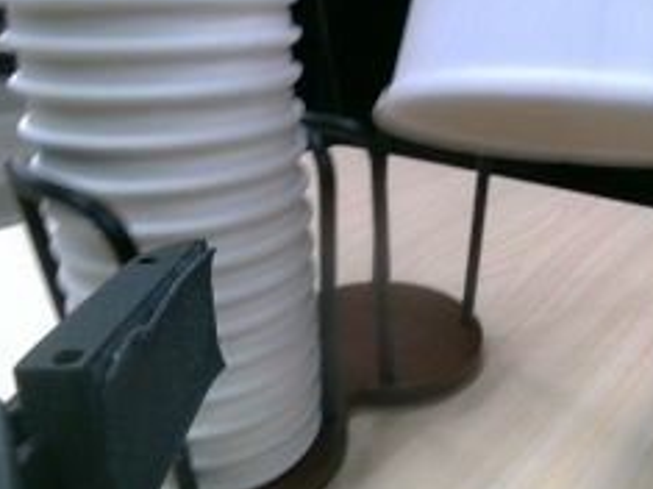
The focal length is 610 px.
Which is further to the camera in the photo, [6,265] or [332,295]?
[6,265]

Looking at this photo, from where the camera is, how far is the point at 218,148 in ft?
0.571

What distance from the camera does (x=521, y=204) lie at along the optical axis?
1.746ft

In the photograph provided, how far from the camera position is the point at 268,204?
0.621 ft

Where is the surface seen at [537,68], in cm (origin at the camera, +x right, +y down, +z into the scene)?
(3.5, -2.9, 9.7)

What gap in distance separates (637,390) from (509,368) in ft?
0.202

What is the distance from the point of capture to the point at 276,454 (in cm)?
22.3

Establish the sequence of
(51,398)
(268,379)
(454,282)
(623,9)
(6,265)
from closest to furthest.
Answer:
(51,398) → (623,9) → (268,379) → (454,282) → (6,265)

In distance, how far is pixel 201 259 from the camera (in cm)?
9.9

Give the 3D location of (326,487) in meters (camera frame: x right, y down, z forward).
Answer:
(0.001, 0.095, 0.237)

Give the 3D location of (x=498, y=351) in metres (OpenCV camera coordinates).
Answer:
(0.093, 0.057, 0.316)

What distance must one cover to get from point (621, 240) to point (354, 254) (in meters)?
0.207

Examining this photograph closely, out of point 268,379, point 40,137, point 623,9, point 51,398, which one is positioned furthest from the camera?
point 268,379

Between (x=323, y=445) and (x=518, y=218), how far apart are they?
321 mm

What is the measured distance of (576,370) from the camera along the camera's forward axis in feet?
0.977

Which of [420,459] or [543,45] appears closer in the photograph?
[543,45]

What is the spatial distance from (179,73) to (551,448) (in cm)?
20.7

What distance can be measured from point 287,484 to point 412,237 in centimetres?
27.5

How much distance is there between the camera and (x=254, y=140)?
181 millimetres

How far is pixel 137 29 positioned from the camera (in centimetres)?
15.7

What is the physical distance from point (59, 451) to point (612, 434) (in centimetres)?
24.8

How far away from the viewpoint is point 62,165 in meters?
0.176

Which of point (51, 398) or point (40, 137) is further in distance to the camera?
point (40, 137)
